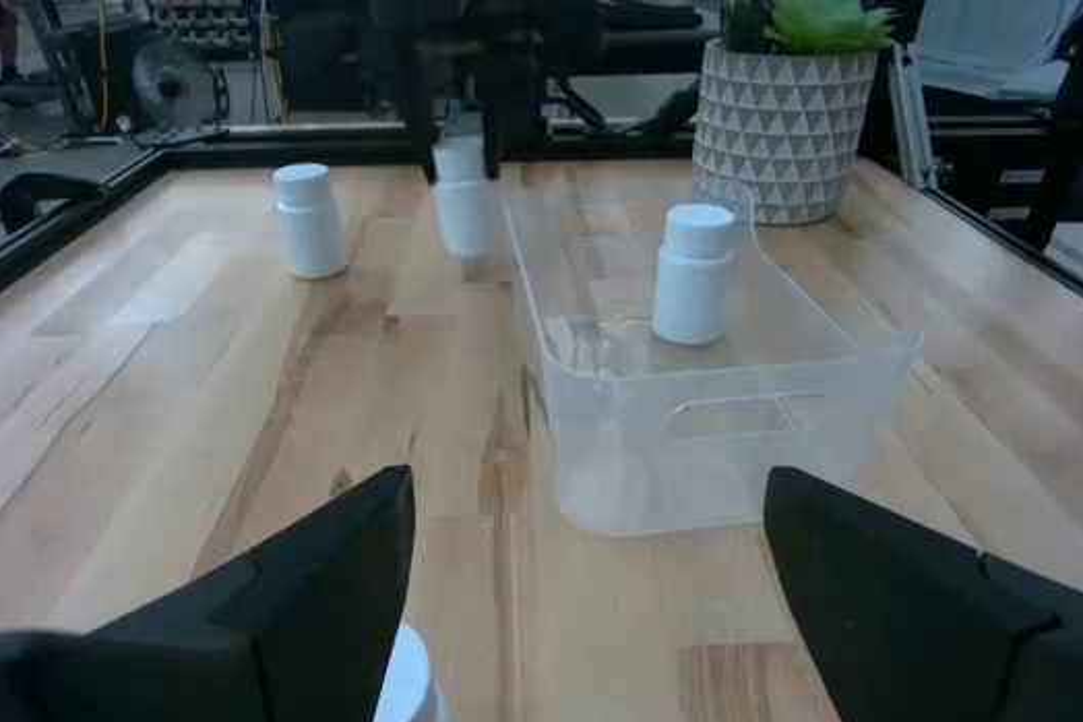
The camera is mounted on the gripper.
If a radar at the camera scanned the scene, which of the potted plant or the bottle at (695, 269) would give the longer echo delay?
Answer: The potted plant
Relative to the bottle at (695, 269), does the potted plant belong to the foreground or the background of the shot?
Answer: The background
